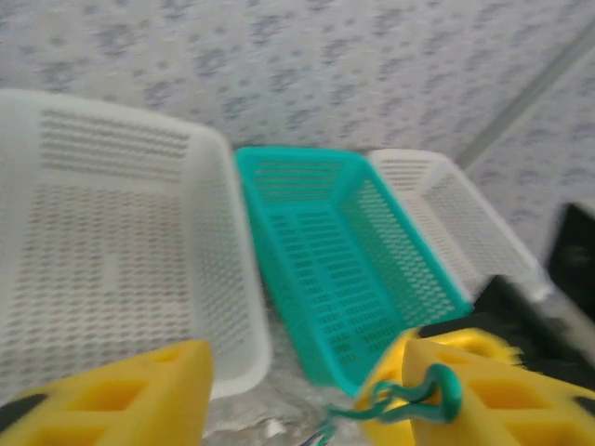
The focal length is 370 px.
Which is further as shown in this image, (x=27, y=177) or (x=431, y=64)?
(x=431, y=64)

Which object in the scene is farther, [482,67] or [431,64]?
[482,67]

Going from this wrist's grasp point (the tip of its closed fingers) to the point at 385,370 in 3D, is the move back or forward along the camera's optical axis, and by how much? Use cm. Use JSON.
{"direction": "forward", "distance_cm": 4.9}

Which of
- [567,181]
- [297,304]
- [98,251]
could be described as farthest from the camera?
[567,181]

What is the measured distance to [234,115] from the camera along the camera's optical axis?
1.907 ft

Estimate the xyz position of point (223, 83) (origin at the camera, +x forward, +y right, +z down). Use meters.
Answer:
(0.528, -0.114, -0.204)

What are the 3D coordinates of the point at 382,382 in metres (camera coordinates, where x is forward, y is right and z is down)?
(0.137, 0.030, 0.060)

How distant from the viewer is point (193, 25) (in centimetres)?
44.9

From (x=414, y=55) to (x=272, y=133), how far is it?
0.27m

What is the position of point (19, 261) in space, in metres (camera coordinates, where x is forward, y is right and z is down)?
(0.380, -0.299, 0.040)

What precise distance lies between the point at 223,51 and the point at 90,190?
0.837 feet

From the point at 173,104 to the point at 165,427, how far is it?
20.94 inches

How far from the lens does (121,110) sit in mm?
445

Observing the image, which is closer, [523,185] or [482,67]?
[482,67]

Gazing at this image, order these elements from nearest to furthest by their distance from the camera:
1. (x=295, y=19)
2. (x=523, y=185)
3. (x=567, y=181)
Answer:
(x=295, y=19) → (x=567, y=181) → (x=523, y=185)

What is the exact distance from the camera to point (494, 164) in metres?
0.85

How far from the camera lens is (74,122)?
428 mm

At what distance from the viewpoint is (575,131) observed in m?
0.71

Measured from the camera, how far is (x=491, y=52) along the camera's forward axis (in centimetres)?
65.7

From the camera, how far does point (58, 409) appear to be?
6.1 cm

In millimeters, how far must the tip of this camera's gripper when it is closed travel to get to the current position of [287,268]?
316

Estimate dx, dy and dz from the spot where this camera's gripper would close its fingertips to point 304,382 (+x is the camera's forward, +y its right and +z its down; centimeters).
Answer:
(35.3, 0.2, 16.0)

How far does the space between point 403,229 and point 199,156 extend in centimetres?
32.7

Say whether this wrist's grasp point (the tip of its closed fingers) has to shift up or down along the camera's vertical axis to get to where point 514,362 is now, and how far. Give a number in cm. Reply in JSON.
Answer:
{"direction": "down", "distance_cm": 1.9}

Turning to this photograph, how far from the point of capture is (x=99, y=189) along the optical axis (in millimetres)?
479

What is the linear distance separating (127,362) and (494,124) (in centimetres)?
92.8

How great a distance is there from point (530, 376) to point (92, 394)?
8.5 centimetres
